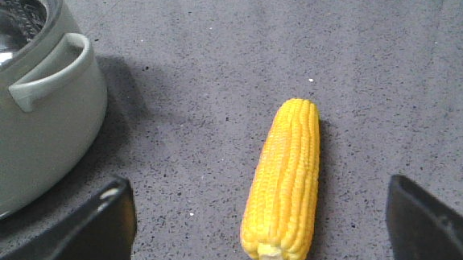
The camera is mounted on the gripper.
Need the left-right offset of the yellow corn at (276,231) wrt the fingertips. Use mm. right by 11 millimeters
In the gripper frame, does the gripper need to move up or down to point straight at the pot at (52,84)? down
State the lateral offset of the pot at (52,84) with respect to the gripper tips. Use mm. left by 147 millimeters
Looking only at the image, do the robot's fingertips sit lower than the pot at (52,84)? yes
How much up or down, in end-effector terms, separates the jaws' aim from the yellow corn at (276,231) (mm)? down by 105 millimeters
